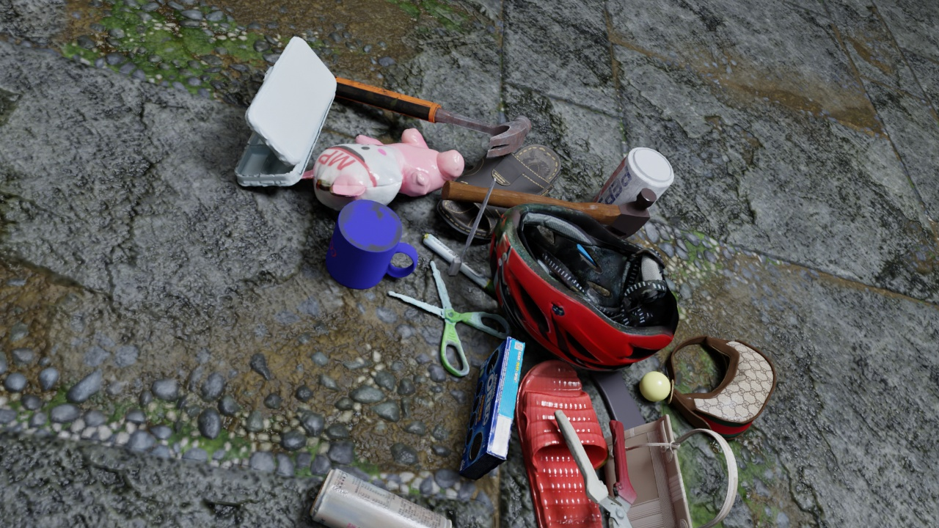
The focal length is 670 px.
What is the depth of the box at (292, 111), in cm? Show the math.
Edges: (304, 40), (245, 186)
Actual size parallel to the image plane: about 20.9 cm
Size in pixels = sqrt((304 - 245)^2 + (186 - 40)^2) = 157 px
Depth = focal length * actual size / size in pixels = 670 * 20.9 / 157 = 89.2 cm
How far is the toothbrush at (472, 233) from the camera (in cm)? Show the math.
Edges: (495, 182), (450, 276)
Actual size parallel to the image plane: about 13.2 cm
Size in pixels = sqrt((495 - 450)^2 + (276 - 182)^2) = 104 px
Depth = focal length * actual size / size in pixels = 670 * 13.2 / 104 = 85.0 cm
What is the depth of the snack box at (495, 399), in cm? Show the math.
Edges: (508, 336), (480, 477)
Actual size parallel to the image plane: about 16.7 cm
Size in pixels = sqrt((508 - 480)^2 + (477 - 336)^2) = 144 px
Depth = focal length * actual size / size in pixels = 670 * 16.7 / 144 = 77.7 cm
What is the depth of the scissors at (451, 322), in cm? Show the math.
Edges: (394, 291), (460, 377)
Actual size parallel to the image plane: about 14.1 cm
Size in pixels = sqrt((460 - 394)^2 + (377 - 291)^2) = 108 px
Depth = focal length * actual size / size in pixels = 670 * 14.1 / 108 = 87.5 cm
